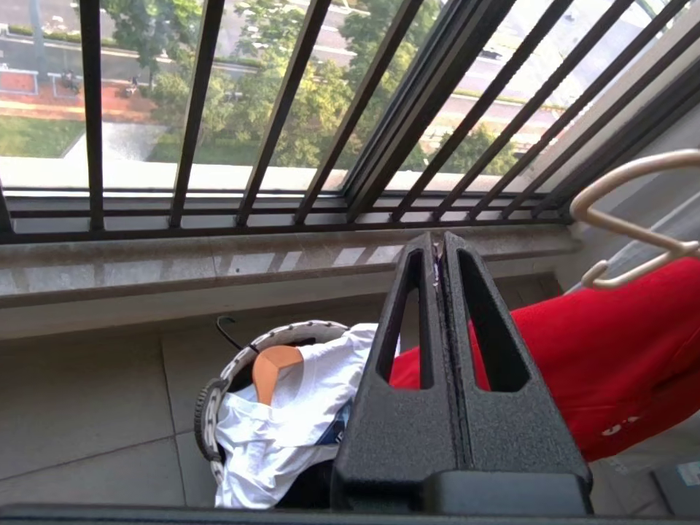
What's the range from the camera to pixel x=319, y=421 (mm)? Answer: 674
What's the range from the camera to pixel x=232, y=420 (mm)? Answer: 688
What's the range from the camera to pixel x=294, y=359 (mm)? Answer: 727
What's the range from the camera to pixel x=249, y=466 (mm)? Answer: 636
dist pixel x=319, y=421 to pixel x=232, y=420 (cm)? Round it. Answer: 12
